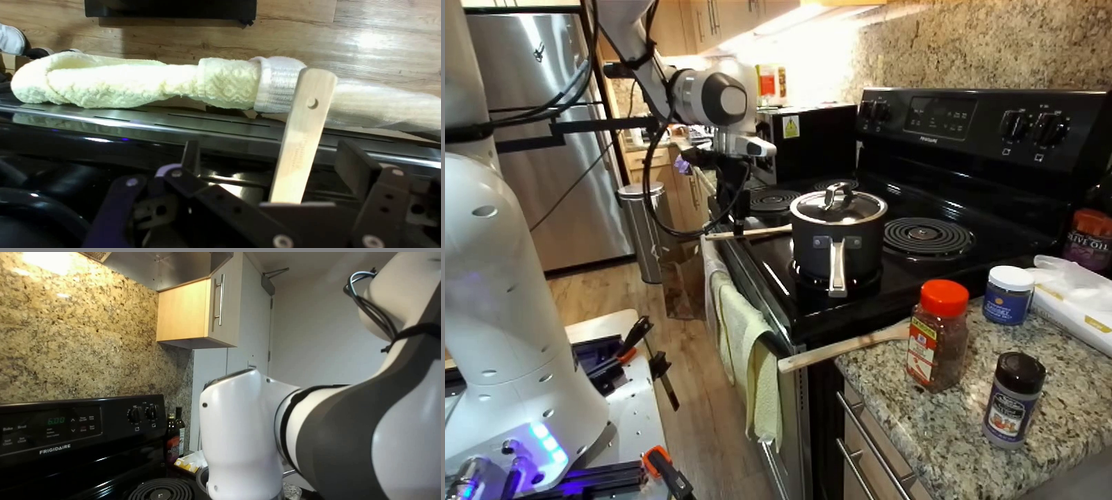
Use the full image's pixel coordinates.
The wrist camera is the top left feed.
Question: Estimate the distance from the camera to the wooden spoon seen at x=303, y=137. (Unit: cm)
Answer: 18.1 cm

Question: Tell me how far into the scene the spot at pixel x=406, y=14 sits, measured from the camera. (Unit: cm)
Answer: 101.5 cm

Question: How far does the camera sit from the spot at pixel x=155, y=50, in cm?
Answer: 110.7 cm

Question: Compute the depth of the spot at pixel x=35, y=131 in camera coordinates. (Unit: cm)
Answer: 21.2 cm

